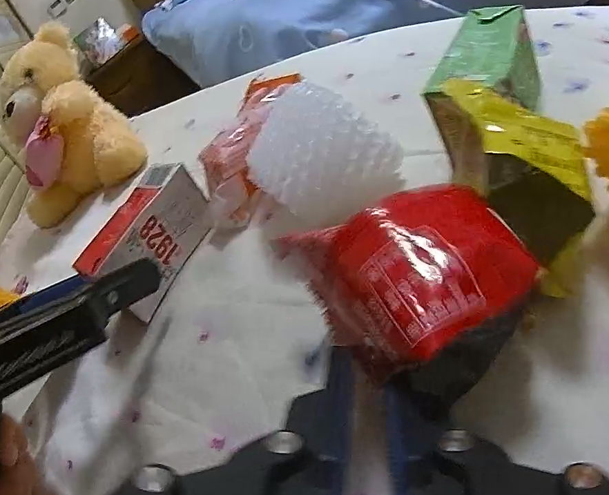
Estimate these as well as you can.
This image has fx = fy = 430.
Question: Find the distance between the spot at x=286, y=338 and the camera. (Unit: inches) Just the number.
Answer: 6.8

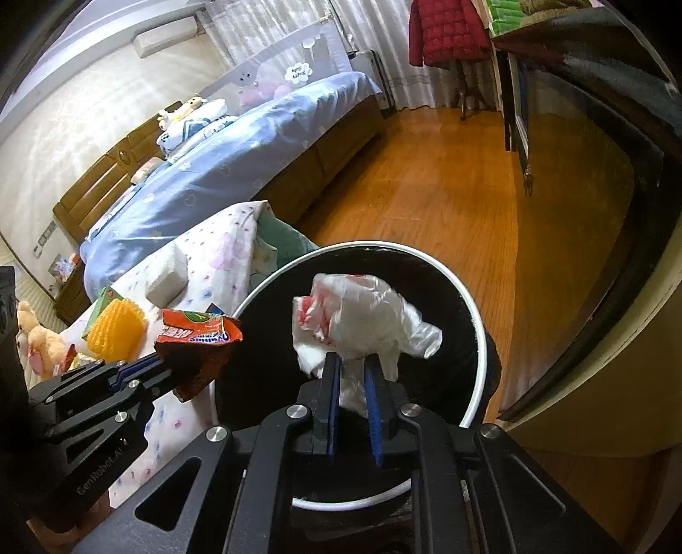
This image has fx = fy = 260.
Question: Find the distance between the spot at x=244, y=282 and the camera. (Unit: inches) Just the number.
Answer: 10.3

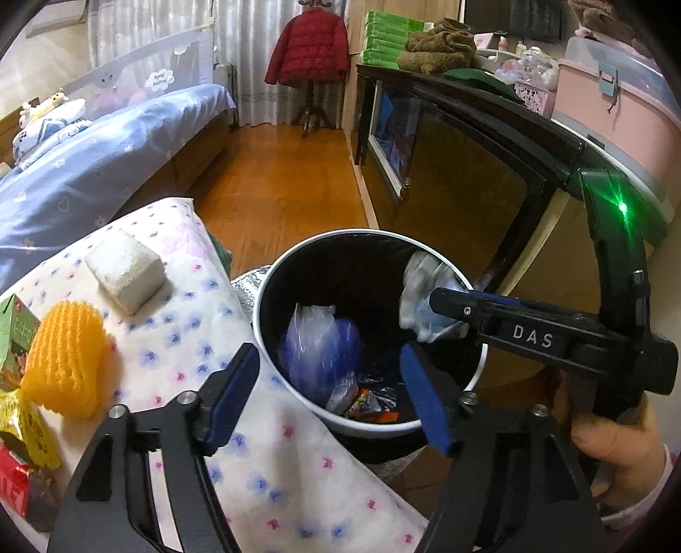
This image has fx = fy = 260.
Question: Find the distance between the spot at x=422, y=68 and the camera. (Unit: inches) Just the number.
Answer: 24.0

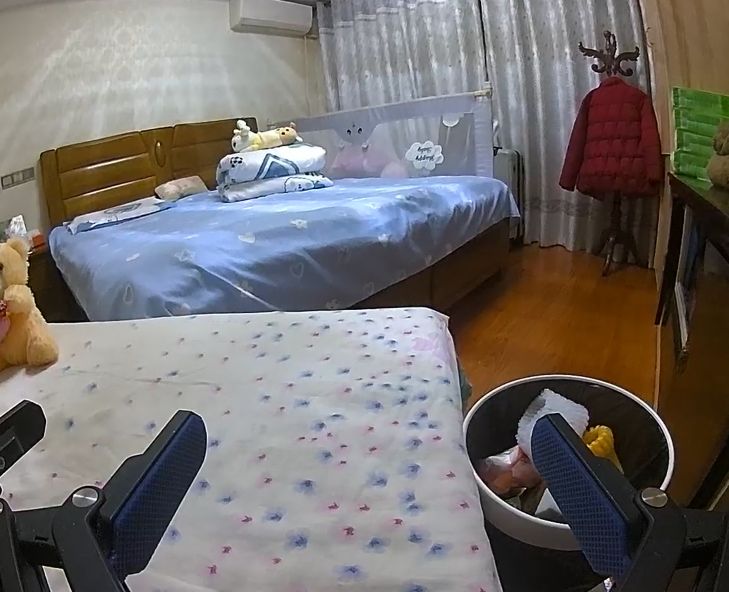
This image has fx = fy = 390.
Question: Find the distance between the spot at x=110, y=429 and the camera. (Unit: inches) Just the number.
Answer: 12.2

